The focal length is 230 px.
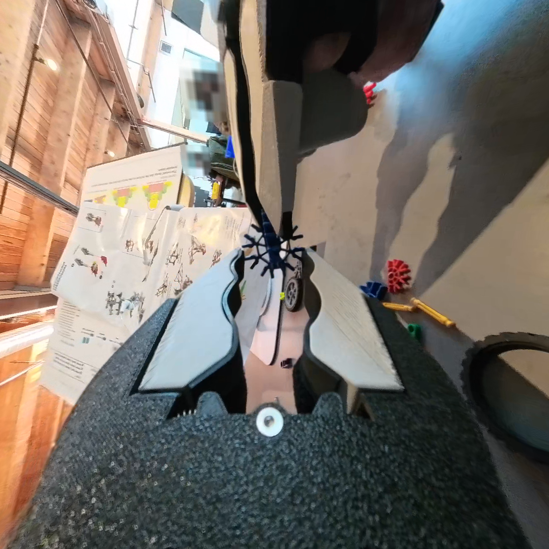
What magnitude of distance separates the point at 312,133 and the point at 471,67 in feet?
0.350

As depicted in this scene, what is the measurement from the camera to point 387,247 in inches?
6.58

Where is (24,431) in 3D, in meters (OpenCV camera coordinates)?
(-3.997, 2.514, 3.686)

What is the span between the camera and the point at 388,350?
72mm

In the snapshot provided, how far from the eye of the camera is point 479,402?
0.098 meters

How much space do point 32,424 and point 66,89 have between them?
579.8 centimetres

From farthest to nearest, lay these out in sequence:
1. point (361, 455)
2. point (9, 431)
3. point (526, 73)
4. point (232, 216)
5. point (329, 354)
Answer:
1. point (9, 431)
2. point (232, 216)
3. point (526, 73)
4. point (329, 354)
5. point (361, 455)

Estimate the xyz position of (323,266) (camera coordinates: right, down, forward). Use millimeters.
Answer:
(24, -4, 113)

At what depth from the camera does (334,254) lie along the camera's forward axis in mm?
230

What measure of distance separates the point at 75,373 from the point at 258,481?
49.6 cm

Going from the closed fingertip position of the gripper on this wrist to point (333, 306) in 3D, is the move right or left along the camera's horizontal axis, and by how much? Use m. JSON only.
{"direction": "right", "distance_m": 0.023}

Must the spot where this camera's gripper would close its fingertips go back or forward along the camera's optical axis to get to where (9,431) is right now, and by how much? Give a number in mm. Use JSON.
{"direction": "forward", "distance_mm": 3276}

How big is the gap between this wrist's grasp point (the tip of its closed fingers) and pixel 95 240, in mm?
420

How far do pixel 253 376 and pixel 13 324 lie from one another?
442.4 cm

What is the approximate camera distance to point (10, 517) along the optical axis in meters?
3.712

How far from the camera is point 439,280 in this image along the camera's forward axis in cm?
12.8

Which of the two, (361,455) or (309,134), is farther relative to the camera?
(309,134)

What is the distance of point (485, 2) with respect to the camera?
126 mm

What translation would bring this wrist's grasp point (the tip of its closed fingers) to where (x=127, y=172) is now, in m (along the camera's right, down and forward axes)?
(-0.264, -0.168, 0.263)

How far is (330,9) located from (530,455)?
17.4cm

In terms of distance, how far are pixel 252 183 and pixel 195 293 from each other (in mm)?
83

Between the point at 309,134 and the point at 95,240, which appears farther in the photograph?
the point at 95,240

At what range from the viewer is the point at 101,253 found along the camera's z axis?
0.403 metres

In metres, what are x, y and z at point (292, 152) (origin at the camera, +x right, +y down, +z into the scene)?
(0.008, -0.053, 0.101)

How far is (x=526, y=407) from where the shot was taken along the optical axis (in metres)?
0.088

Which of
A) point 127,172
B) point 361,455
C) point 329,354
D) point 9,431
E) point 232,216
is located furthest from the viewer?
point 9,431
